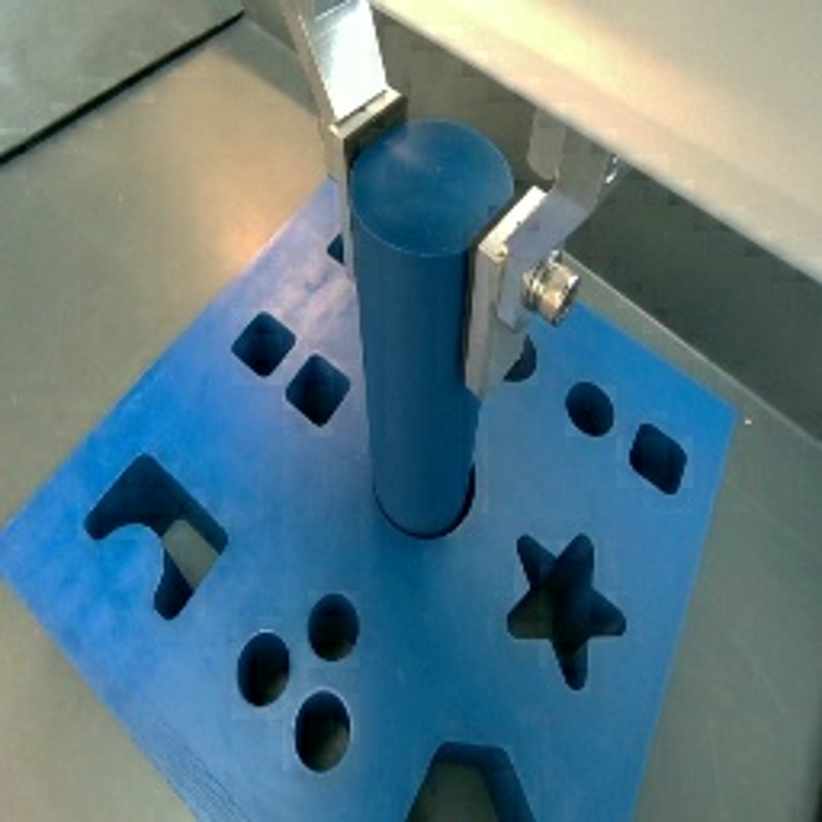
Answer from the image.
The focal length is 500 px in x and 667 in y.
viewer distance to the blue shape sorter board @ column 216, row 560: 23.4 cm
